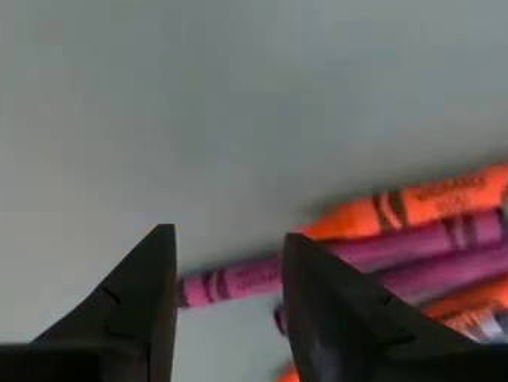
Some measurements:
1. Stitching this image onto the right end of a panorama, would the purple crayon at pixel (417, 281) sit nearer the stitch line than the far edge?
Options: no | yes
no
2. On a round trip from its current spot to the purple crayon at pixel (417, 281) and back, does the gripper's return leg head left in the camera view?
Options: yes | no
yes
